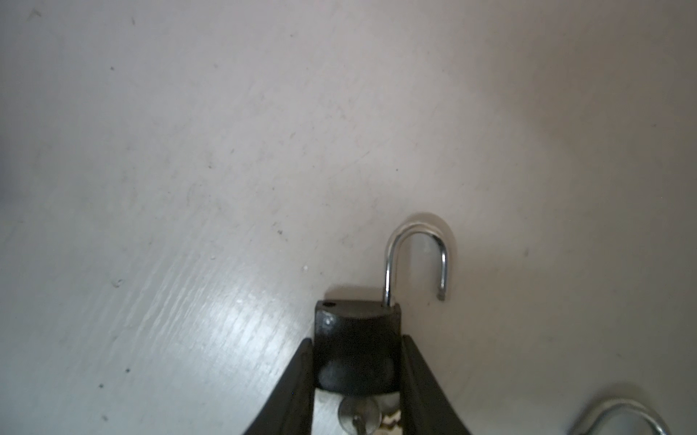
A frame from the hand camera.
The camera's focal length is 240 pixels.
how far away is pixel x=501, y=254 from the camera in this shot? The depth is 9.7 centimeters.
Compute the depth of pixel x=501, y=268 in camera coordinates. Looks like 9.8 centimeters.
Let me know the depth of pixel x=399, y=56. The depth is 9.7 centimeters.
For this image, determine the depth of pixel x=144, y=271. It's about 10.1 centimeters away.
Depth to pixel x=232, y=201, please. 9.9 centimeters.
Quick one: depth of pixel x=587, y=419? Maybe 9.7 centimeters.
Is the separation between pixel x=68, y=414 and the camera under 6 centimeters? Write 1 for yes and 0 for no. 0
